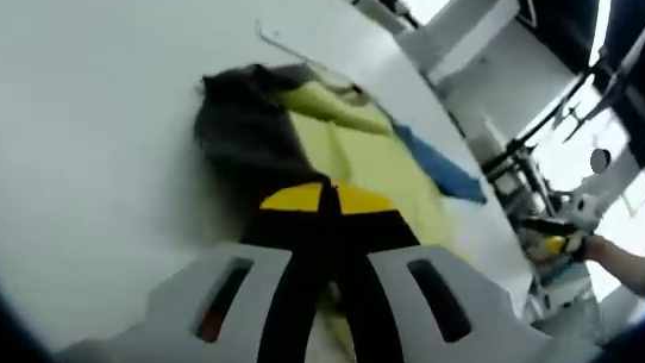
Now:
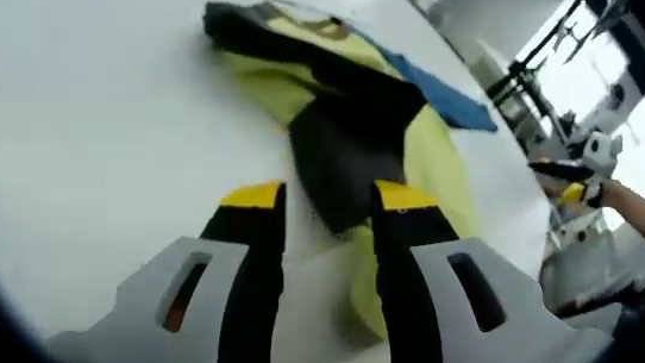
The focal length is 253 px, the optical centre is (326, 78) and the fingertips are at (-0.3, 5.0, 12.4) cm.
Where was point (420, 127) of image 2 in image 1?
[413, 189]
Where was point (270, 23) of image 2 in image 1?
[304, 83]
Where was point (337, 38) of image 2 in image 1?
[355, 105]
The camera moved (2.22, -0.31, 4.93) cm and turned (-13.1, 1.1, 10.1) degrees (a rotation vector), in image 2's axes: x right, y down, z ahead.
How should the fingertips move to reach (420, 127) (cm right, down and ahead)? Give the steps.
In image 1: (413, 189)
Lens distortion: too large to triangulate
Estimated depth ~ 29.0 cm
Right of the camera ~ 11.5 cm
Down from the camera ~ 6.1 cm
From the fingertips = (right, down, depth) - fingertips = (11.5, 6.1, 29.0) - (-0.3, 5.0, 12.4) = (11.8, 1.1, 16.6) cm
Between the fingers? no
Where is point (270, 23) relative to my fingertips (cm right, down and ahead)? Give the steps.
In image 1: (304, 83)
Lens distortion: too large to triangulate
Estimated depth ~ 25.0 cm
Right of the camera ~ -5.7 cm
Down from the camera ~ -5.6 cm
From the fingertips = (right, down, depth) - fingertips = (-5.7, -5.6, 25.0) - (-0.3, 5.0, 12.4) = (-5.4, -10.6, 12.6) cm
Between the fingers? no
